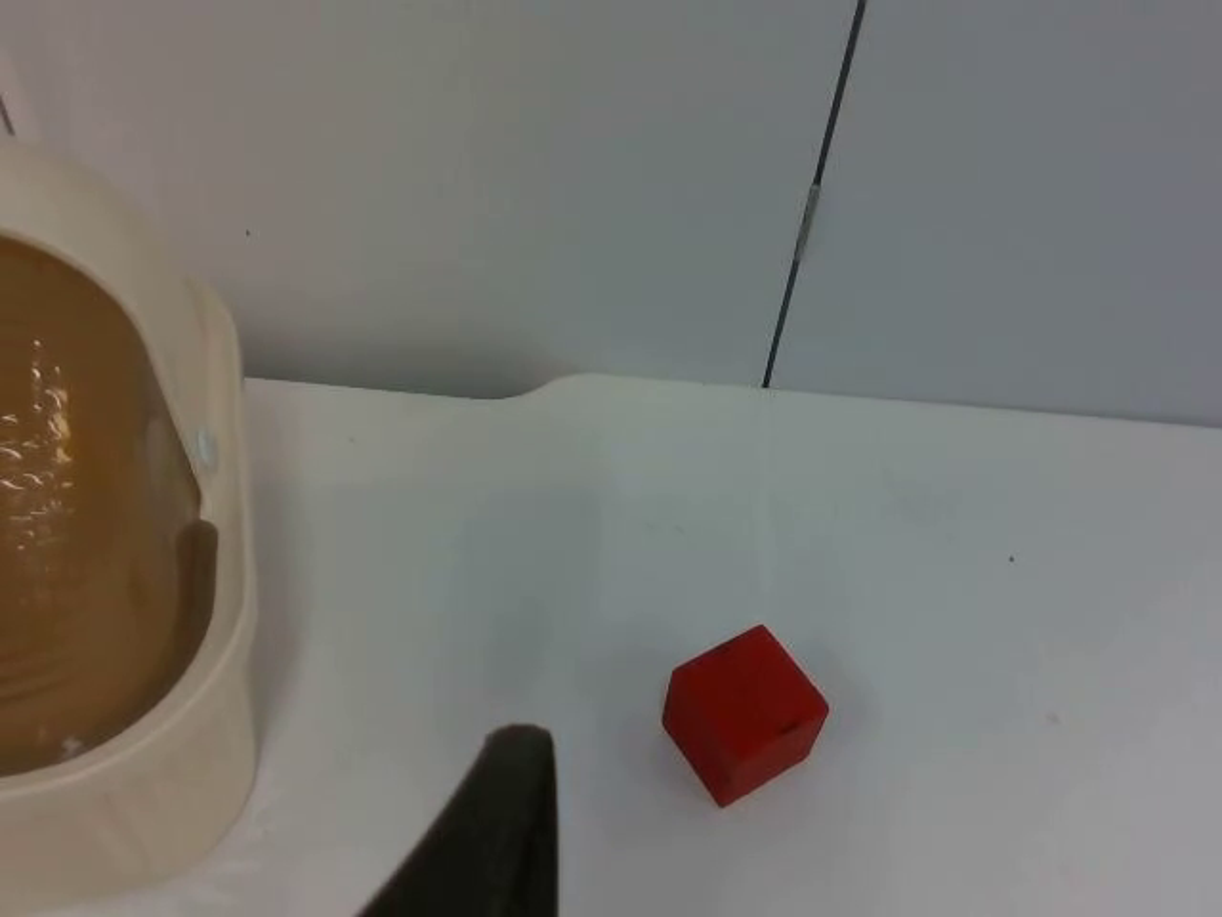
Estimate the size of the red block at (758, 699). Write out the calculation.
Physical size ≈ 6.6 cm
Opposite edges: (684, 752), (801, 670)
Apparent size = √((801 - 684)² + (752 - 670)²) = 143 px
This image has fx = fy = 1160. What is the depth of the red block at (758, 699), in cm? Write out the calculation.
Distance from the camera = focal length · physical size / apparent size = 1160 · 6.6 / 143 = 53.5 cm
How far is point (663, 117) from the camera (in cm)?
55.9
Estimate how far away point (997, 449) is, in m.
0.686
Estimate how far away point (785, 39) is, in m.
0.523
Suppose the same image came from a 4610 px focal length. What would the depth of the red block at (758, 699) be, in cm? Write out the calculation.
Distance from the camera = focal length · physical size / apparent size = 4610 · 6.6 / 143 = 212.8 cm
